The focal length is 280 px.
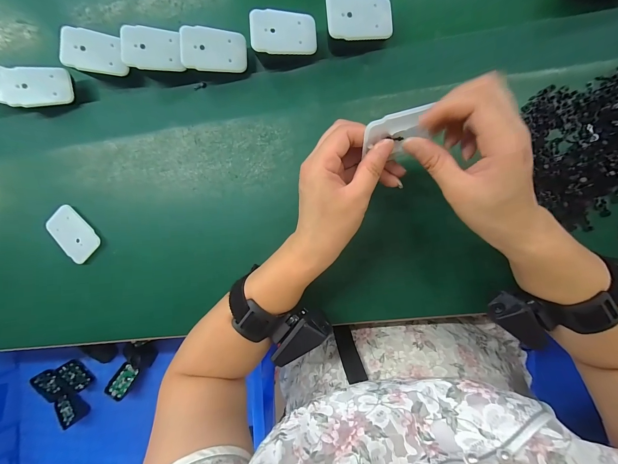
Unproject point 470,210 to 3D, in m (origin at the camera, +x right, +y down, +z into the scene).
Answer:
(0.123, -0.016, 0.209)

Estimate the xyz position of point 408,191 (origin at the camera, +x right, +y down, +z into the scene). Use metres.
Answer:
(0.112, -0.046, 0.312)

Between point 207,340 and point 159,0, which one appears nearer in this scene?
point 207,340

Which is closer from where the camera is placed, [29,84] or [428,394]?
[428,394]

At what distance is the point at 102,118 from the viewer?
351mm

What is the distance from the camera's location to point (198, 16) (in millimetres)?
333

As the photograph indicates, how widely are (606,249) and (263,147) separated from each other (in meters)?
0.38

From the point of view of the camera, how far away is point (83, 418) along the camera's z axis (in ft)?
1.90

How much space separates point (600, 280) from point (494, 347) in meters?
0.18

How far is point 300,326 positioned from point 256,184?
0.17 metres

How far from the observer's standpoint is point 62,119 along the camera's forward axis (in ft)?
1.14

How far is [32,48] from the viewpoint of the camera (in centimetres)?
33.9

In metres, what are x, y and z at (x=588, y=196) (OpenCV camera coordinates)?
(0.280, -0.035, 0.276)

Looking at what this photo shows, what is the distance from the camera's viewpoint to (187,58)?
0.29 meters

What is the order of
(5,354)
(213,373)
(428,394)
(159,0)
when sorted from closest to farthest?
(428,394) → (213,373) → (159,0) → (5,354)

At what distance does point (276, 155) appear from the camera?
31.7 centimetres

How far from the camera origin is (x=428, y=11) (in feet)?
0.97

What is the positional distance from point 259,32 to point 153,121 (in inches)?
6.41

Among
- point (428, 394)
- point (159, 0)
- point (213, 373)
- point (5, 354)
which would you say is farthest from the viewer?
point (5, 354)

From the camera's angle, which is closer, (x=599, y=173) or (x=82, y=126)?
(x=599, y=173)

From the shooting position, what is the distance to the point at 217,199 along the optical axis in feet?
1.06

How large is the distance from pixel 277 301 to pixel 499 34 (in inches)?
14.03

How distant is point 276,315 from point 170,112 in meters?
0.27
